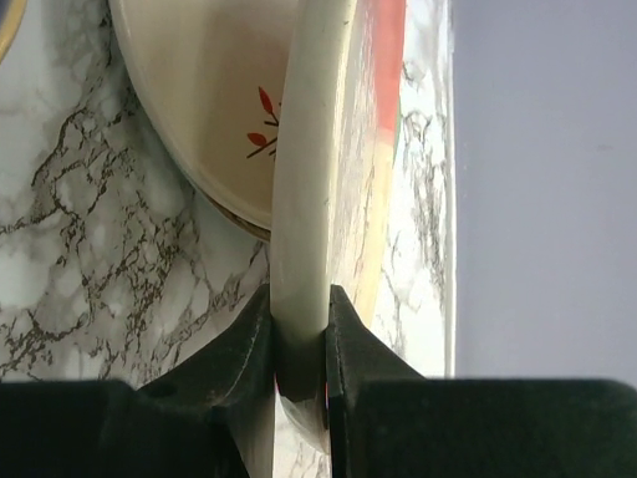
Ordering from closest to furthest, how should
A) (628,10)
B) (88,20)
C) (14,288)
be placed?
(14,288)
(88,20)
(628,10)

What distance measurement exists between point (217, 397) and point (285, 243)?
42mm

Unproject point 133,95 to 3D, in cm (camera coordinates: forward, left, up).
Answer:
(21.5, 8.2, 6.4)

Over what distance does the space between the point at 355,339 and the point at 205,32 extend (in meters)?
0.161

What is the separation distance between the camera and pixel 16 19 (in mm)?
77

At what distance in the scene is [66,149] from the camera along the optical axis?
193 mm

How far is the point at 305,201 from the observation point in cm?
10.2

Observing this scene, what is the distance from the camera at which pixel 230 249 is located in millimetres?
255

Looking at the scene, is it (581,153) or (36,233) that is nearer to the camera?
(36,233)

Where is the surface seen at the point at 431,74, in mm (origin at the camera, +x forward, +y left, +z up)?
(430, -100, 147)

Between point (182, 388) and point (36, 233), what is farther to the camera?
point (36, 233)

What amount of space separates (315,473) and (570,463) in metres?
0.299

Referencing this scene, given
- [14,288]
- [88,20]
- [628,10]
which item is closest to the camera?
[14,288]

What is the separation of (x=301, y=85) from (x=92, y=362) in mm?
155

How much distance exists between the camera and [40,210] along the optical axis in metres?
0.185

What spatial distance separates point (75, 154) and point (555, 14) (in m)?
0.429

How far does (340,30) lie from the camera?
0.102 m

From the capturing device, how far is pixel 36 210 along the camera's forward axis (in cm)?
18.4

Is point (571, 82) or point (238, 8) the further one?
point (571, 82)

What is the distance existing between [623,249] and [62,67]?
399mm

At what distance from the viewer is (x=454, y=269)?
1.540ft

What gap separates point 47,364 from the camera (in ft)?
0.611

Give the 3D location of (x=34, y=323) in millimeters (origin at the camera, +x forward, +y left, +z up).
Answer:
(183, 106, -31)
